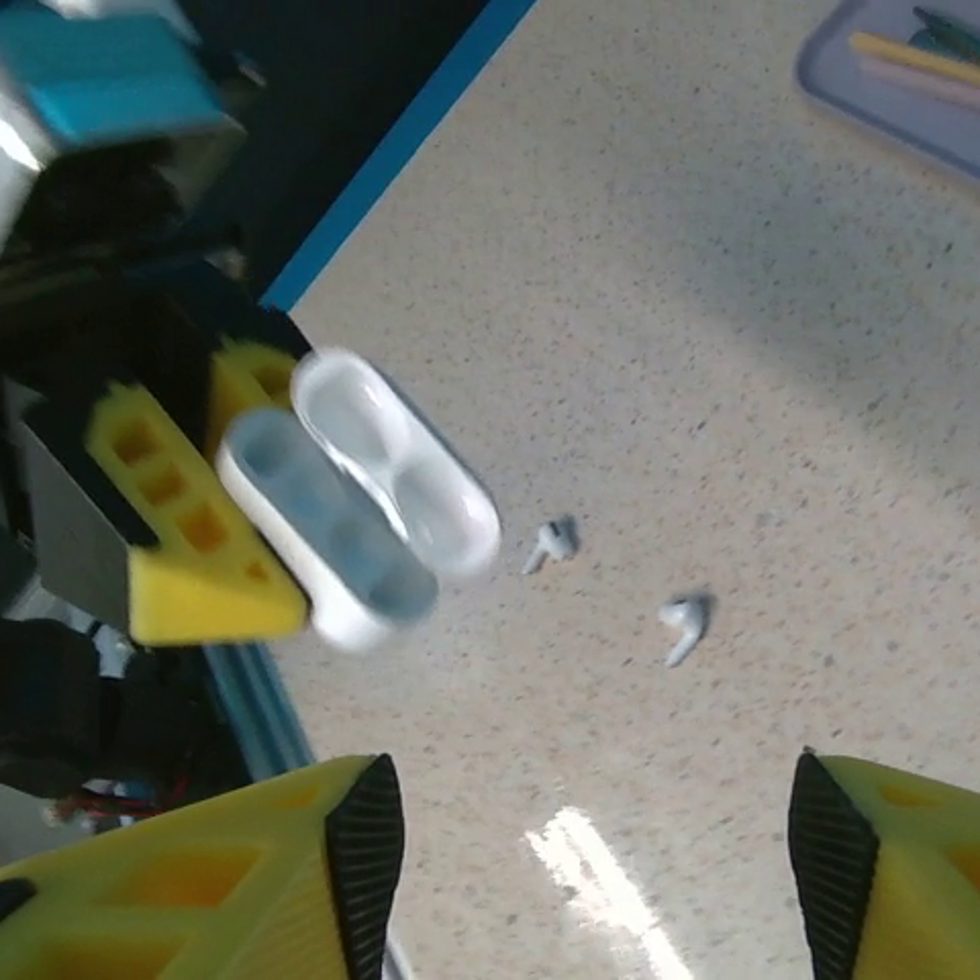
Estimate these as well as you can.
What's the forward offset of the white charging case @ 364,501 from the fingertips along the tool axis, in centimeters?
9.3 centimeters
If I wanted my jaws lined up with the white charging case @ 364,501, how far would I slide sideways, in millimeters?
left by 51 millimeters
